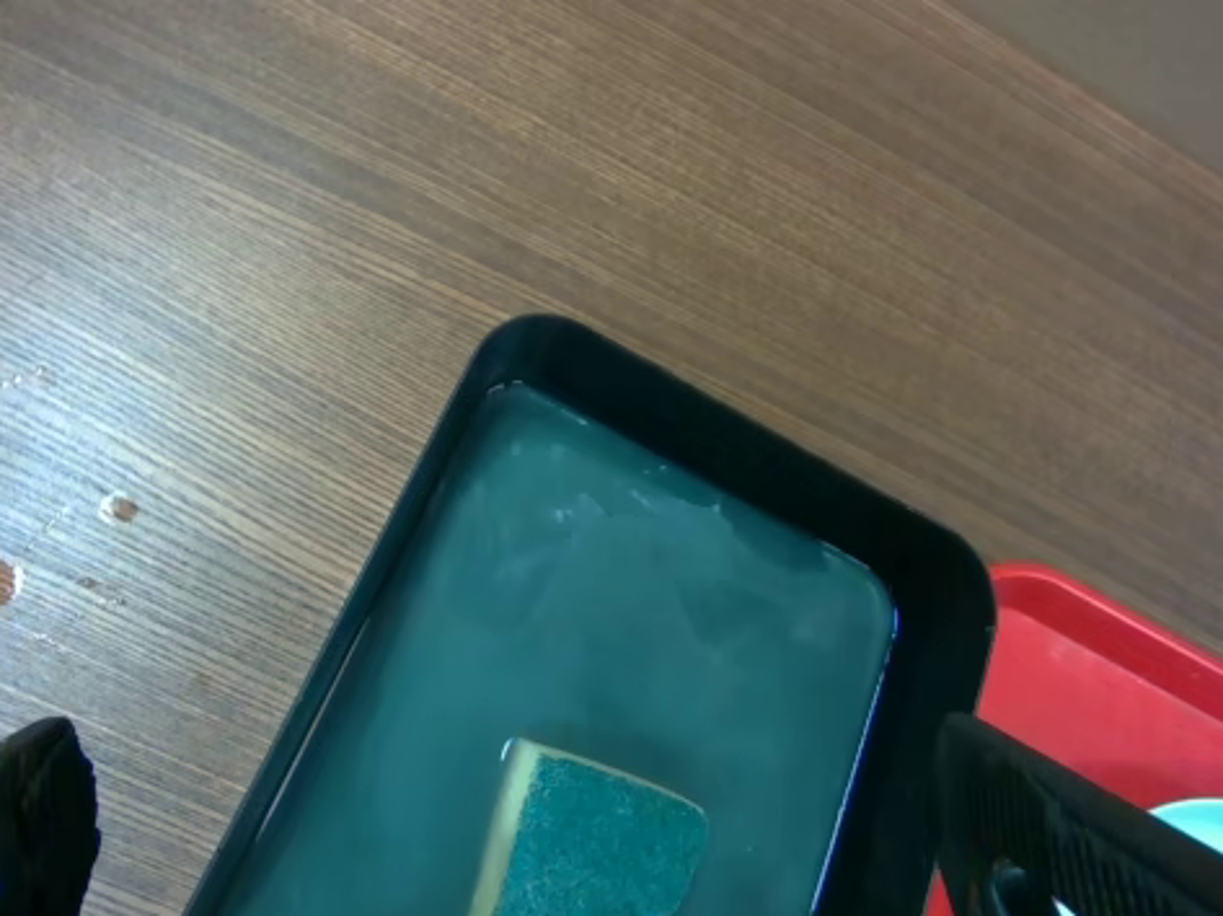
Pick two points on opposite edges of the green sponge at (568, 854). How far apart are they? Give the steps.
Real size ~ 5.6 cm
Endpoints: (493, 834), (685, 885)
Size in pixels = sqrt((685 - 493)**2 + (885 - 834)**2) = 199 px
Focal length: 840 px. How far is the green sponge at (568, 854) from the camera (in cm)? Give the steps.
Distance = focal length * real size / size in pixels = 840 * 5.6 / 199 = 23.6 cm
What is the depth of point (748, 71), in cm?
35.4
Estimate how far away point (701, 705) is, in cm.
27.5
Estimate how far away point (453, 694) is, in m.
0.258
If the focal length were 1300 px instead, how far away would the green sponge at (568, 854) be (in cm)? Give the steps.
Distance = focal length * real size / size in pixels = 1300 * 5.6 / 199 = 36.6 cm
